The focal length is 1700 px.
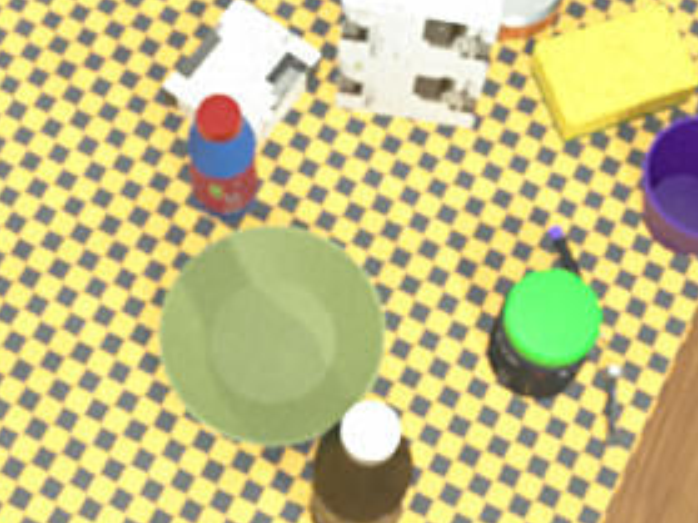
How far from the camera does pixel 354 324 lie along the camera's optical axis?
1.169 meters

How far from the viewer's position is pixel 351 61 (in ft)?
3.783

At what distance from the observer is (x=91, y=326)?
1.174 meters

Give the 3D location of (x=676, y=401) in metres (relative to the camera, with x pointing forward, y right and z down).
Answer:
(1.833, 0.350, 0.149)

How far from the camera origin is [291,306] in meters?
1.179

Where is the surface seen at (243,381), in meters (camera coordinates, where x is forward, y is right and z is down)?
(1.162, -0.071, 0.081)

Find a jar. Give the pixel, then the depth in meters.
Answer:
(544, 334), 1.082 meters

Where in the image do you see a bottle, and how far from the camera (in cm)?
(223, 158), 110.0 cm

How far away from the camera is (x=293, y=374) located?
1164 millimetres

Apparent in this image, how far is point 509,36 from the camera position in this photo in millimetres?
1240

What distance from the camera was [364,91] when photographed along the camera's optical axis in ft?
3.927

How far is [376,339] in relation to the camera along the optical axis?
115.5 centimetres
